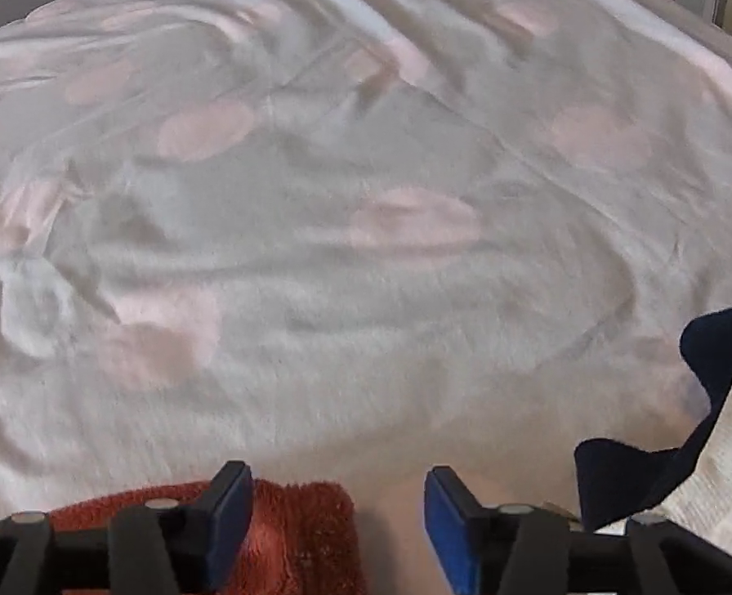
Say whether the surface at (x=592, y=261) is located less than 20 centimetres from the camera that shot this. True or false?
False

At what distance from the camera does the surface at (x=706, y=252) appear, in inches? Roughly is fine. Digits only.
12

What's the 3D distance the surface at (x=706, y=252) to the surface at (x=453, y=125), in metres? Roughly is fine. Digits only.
0.18

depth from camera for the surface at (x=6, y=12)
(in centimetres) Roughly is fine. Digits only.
125

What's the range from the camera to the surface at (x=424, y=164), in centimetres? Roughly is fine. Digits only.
38

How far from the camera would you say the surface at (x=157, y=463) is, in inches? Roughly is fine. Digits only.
10

